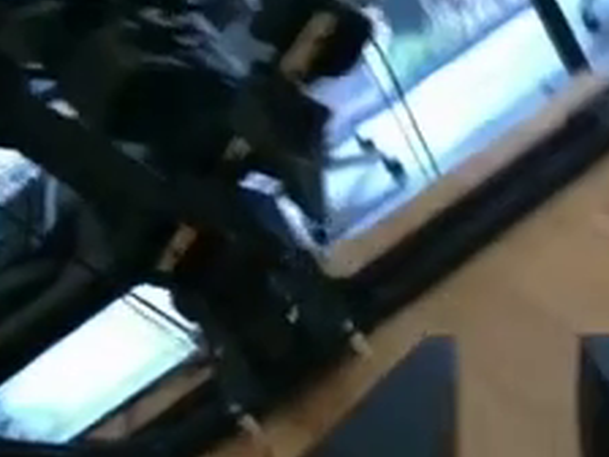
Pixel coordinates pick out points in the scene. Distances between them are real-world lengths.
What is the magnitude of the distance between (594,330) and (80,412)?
21.67 inches

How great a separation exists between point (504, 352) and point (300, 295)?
0.195m

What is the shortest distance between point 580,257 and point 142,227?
329mm

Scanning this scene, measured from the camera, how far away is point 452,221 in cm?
79.4

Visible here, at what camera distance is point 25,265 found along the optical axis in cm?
121.5

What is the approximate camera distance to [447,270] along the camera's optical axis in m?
0.759

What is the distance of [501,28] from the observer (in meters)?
3.680

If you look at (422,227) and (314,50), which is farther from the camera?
(422,227)

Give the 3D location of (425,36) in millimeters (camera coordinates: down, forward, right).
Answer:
(-798, 3658, 513)

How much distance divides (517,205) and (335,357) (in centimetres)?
20.6

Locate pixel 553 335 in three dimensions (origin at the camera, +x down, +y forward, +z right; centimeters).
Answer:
(7.5, 59.9, 17.4)

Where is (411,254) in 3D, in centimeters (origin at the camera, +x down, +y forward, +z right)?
(2.3, 78.8, 9.8)

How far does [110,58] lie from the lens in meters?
0.502

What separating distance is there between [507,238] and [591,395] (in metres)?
0.669

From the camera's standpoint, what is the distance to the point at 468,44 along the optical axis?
12.107ft

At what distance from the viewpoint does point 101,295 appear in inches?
46.01

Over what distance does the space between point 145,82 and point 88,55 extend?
4.8 centimetres

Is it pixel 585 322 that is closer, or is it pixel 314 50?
pixel 314 50

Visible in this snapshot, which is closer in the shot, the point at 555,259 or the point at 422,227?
the point at 555,259

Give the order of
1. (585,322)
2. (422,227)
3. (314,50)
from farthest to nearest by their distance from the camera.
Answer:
(422,227) > (585,322) > (314,50)

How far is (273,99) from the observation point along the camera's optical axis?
48.7cm

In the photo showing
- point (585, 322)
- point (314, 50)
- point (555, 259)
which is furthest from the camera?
point (555, 259)

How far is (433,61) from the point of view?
369.5cm
